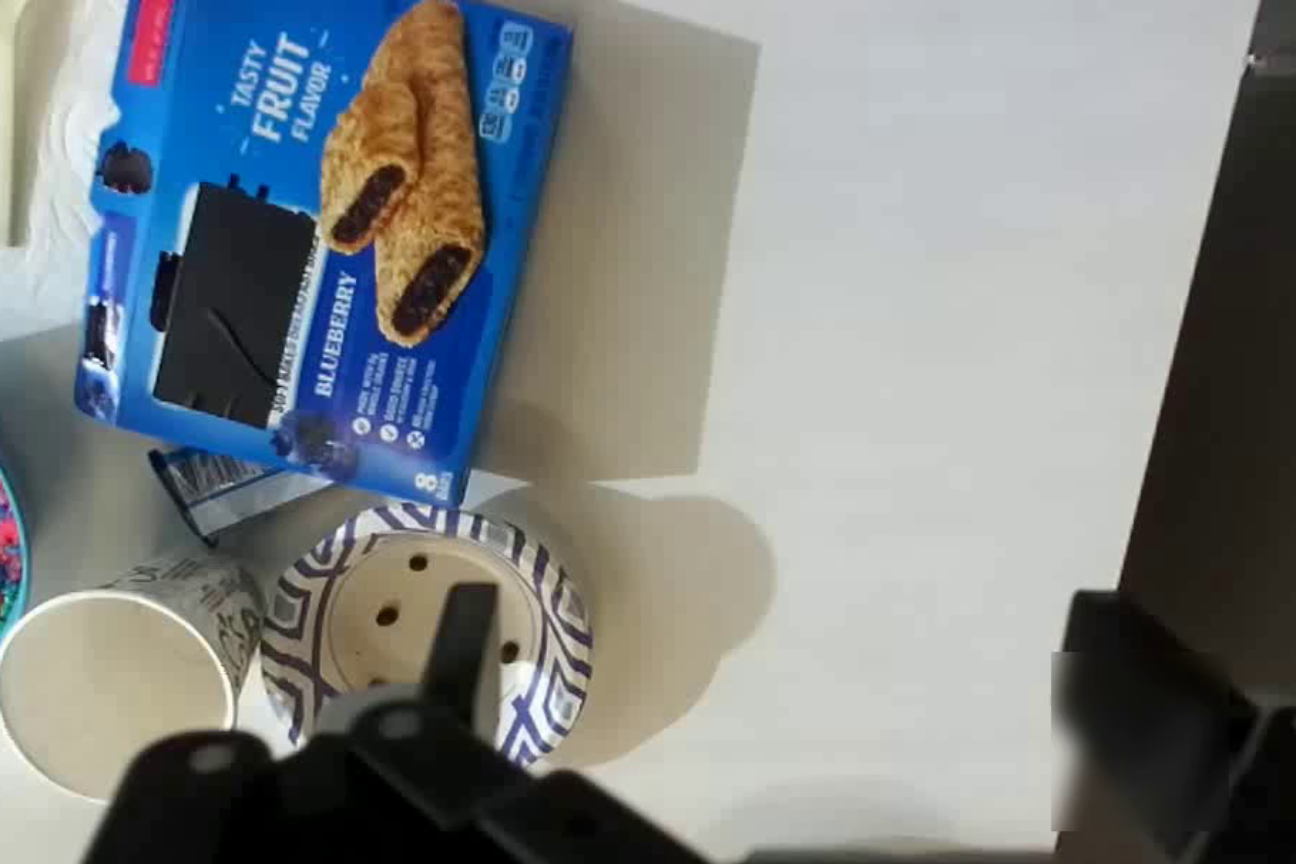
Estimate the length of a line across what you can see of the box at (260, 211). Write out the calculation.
True size ~ 16.9 cm
Endpoints: (96, 176), (522, 268)
Apparent size = sqrt((522 - 96)**2 + (268 - 176)**2) = 436 px
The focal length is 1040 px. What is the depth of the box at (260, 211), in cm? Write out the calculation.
Depth = focal length * true size / apparent size = 1040 * 16.9 / 436 = 40.3 cm
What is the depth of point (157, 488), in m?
0.481
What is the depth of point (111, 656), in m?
0.444
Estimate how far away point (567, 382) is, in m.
0.481
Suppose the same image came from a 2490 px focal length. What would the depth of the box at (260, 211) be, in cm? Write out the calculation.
Depth = focal length * true size / apparent size = 2490 * 16.9 / 436 = 96.5 cm
